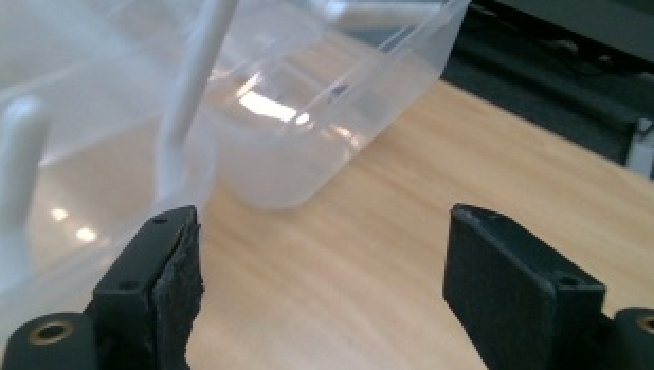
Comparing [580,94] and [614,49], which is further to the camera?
[580,94]

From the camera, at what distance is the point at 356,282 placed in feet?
0.881

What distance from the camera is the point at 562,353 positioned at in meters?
0.071

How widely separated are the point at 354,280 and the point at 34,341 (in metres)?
0.221

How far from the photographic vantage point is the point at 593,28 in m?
1.477

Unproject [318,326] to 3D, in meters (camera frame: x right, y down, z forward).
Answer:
(-0.005, 0.076, 0.245)

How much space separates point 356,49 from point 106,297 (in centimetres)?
39.3

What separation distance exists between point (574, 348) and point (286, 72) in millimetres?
345

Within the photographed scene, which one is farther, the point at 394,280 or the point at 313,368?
the point at 394,280

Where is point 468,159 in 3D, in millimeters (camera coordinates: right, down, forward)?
(107, -19, 363)

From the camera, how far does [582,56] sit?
1.842 metres

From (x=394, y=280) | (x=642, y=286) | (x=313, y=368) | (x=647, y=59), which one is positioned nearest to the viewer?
(x=313, y=368)

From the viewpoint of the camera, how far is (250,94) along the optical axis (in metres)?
0.364

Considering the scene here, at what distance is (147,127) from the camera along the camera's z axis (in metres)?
0.318

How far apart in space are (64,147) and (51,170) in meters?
0.020

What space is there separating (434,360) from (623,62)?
1.936m

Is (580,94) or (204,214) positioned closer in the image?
(204,214)

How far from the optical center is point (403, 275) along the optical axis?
0.912ft

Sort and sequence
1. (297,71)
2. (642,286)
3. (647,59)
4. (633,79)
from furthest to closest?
1. (633,79)
2. (647,59)
3. (297,71)
4. (642,286)

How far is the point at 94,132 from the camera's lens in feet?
1.002

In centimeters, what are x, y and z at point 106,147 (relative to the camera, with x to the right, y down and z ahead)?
(-14.9, -2.6, 30.0)

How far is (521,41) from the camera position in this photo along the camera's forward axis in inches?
74.64

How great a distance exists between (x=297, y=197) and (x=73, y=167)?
0.478 feet
